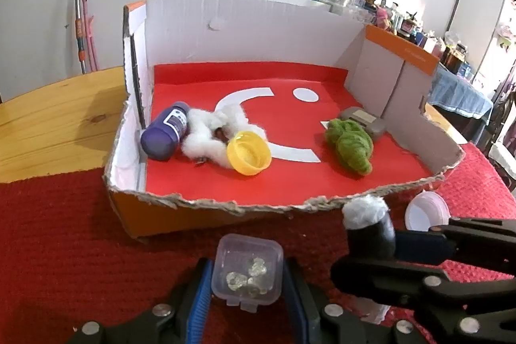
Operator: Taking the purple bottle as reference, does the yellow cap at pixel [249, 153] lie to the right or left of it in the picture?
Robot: right
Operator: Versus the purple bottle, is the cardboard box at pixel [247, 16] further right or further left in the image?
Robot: right
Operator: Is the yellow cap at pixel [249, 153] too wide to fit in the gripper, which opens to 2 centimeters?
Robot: Yes
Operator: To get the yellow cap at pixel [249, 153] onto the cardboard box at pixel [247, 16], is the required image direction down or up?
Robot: up
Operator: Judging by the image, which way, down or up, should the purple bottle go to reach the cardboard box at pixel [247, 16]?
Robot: up
